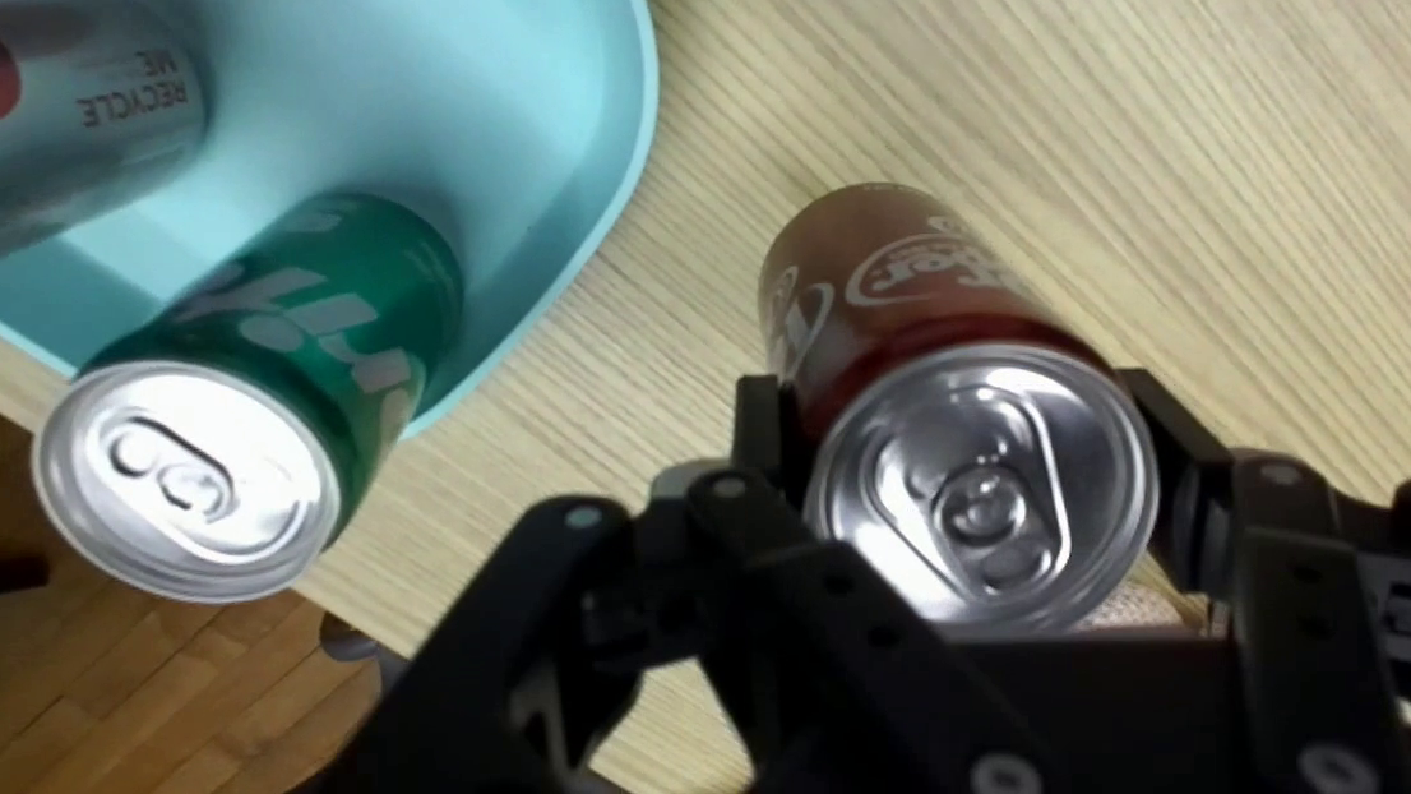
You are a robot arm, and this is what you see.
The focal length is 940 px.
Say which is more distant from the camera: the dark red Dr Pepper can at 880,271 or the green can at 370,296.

green can

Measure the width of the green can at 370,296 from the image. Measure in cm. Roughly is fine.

5

